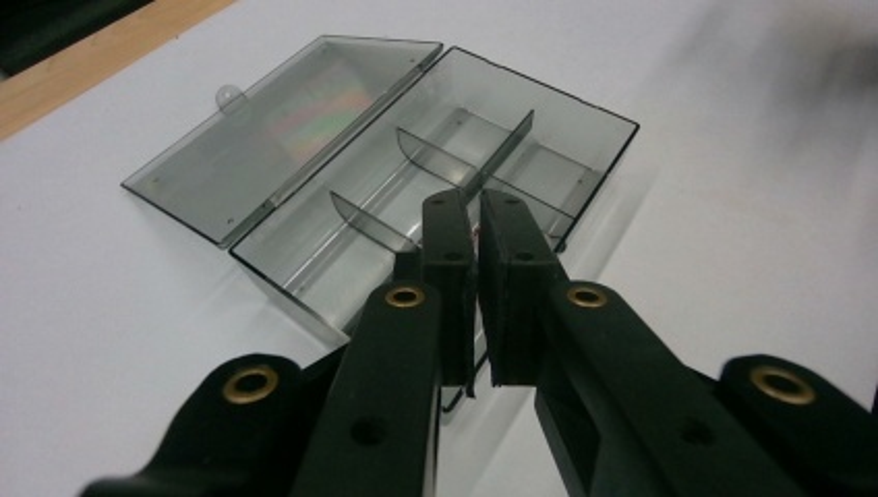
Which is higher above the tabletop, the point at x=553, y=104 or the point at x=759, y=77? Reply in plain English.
It's the point at x=553, y=104.

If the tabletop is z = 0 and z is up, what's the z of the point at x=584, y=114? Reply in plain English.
It's 3.9cm up.

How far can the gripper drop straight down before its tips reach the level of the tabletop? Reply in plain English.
The tips are 12.9cm up.

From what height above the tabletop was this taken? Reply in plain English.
It's 21.9cm up.

